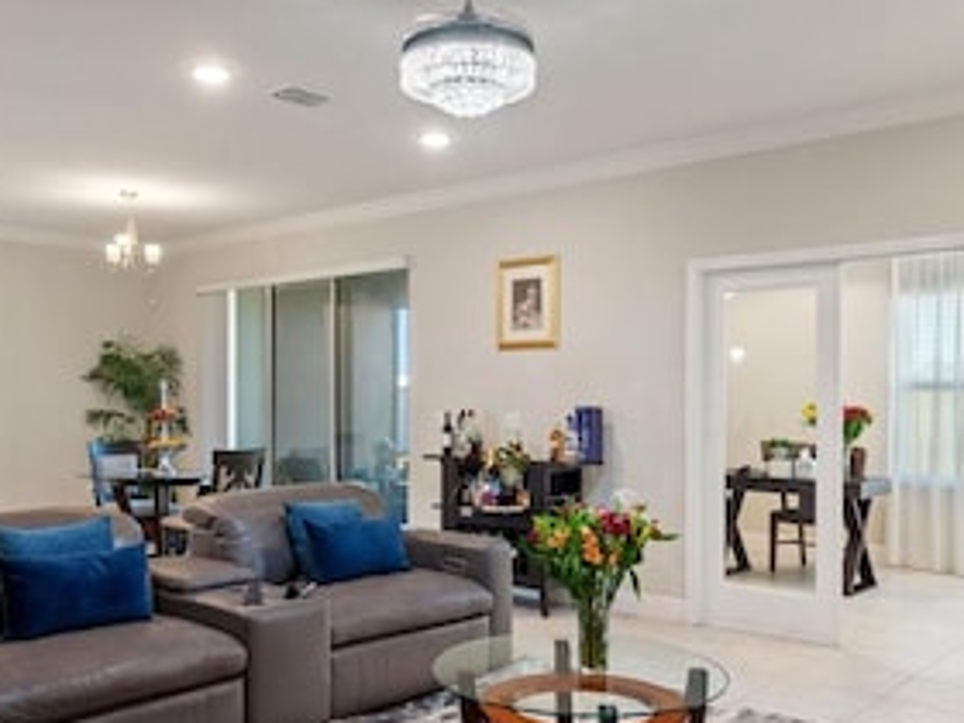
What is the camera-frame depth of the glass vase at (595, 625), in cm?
297.7
